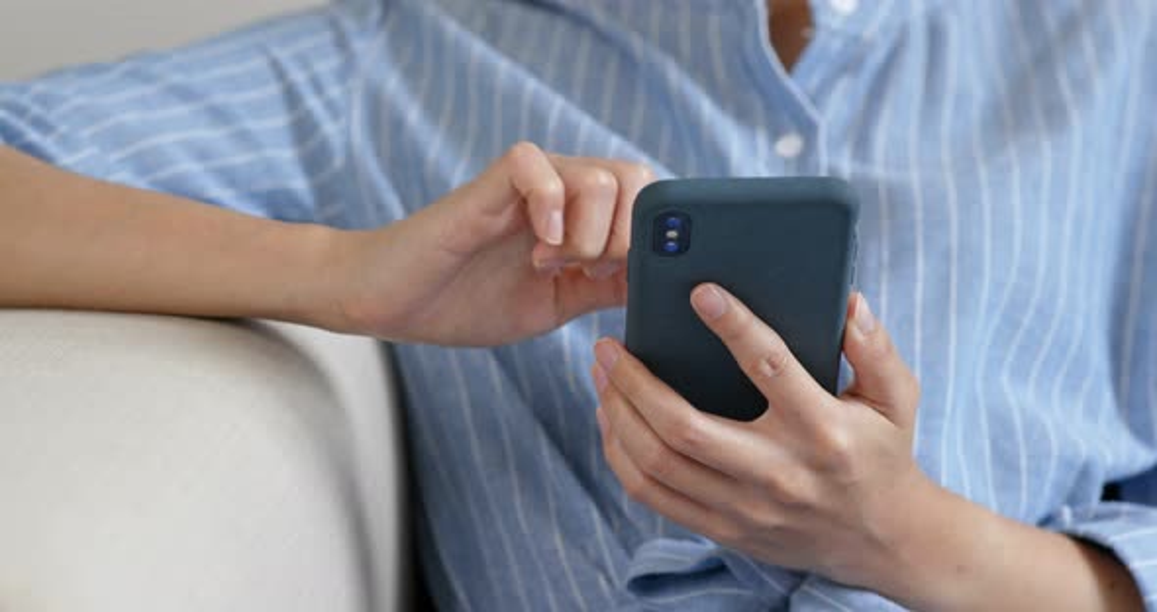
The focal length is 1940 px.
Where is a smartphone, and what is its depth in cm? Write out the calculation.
Position in the image: (748, 263)
Edges: (634, 354), (854, 195)
Size in pixels = √((854 − 634)² + (354 − 195)²) = 271 px
Actual size ≈ 9.1 cm
Distance = focal length × actual size / size in pixels = 1940 × 9.1 / 271 = 65.1 cm
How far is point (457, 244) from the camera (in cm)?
71.4
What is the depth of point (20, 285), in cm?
74.4
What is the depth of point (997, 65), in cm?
84.3
